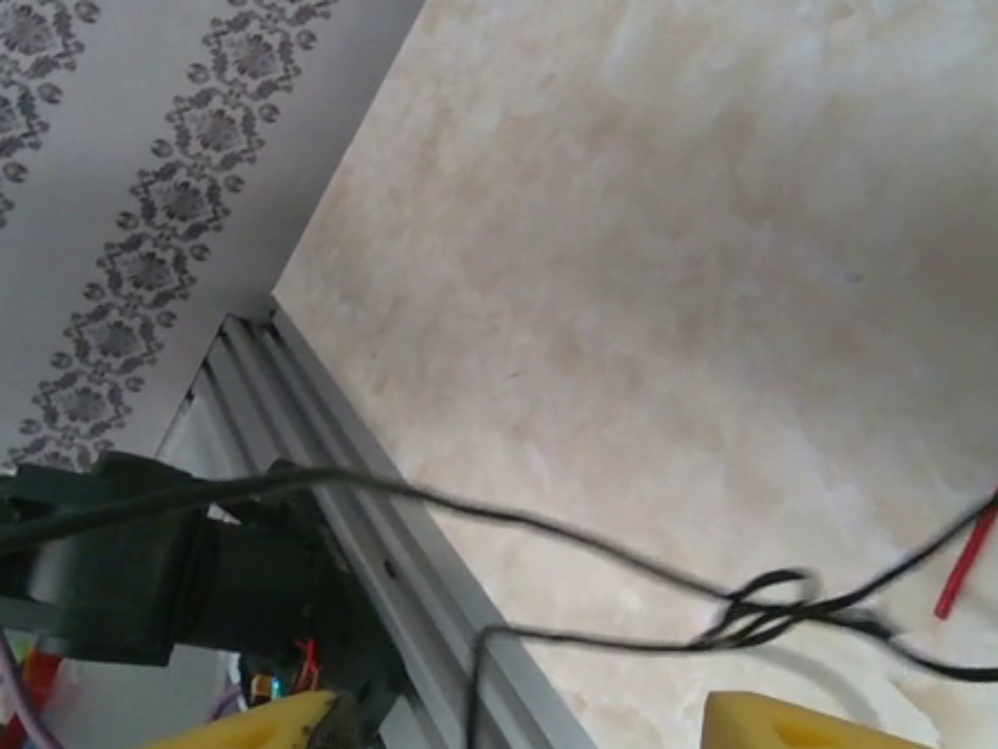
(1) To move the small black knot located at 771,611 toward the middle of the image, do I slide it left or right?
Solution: left
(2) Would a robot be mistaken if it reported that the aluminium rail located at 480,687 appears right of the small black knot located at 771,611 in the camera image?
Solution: yes
